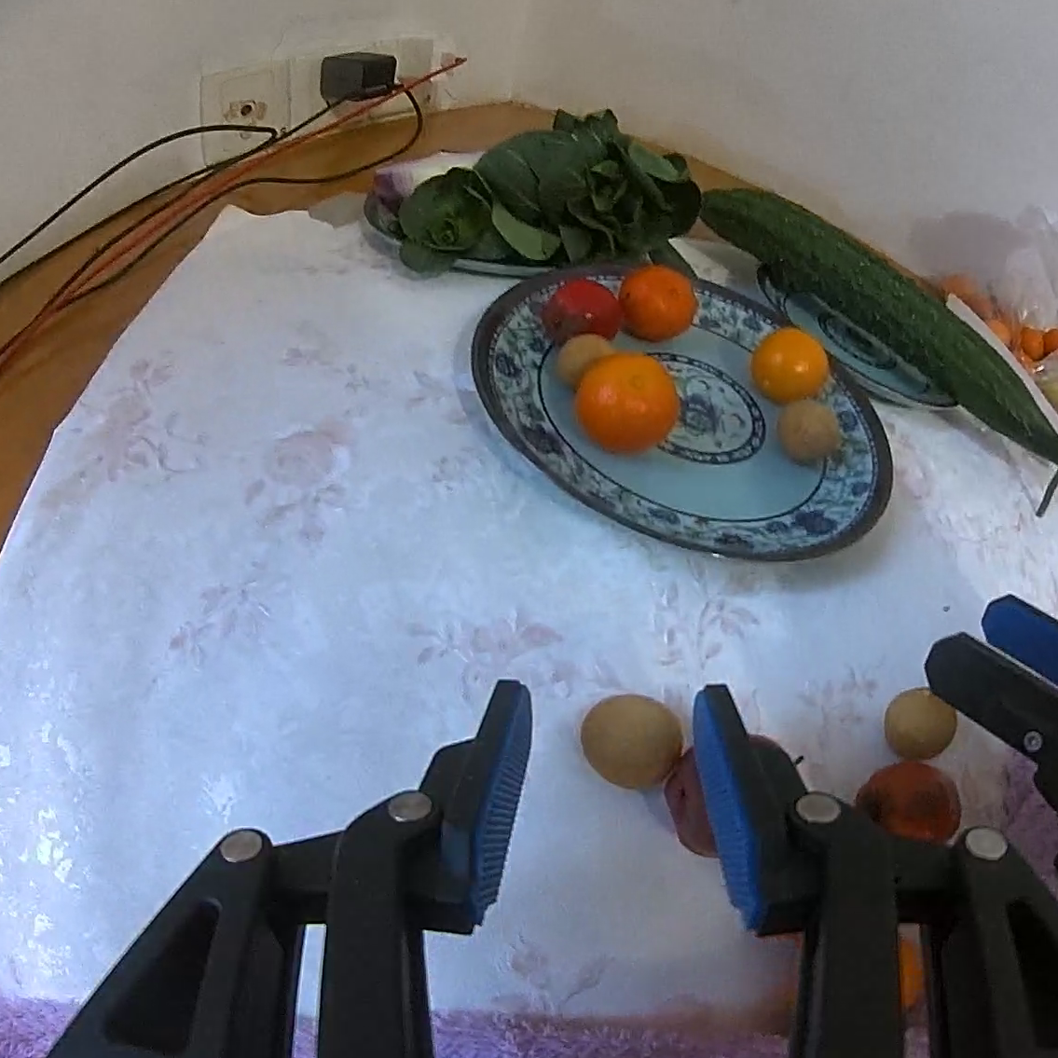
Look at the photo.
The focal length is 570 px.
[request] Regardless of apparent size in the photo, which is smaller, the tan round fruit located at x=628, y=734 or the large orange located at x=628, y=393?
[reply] The tan round fruit
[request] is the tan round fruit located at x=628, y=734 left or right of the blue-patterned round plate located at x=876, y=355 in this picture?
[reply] Left
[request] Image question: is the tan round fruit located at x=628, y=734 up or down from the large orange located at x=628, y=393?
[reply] Down
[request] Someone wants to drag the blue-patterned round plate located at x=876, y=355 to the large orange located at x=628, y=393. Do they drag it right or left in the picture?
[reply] Left
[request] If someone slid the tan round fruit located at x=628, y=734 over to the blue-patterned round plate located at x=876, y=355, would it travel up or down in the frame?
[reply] Up
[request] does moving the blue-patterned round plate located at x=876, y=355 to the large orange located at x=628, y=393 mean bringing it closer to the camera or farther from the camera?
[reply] Closer
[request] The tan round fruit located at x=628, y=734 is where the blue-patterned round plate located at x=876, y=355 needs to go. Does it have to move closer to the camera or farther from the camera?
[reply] Closer
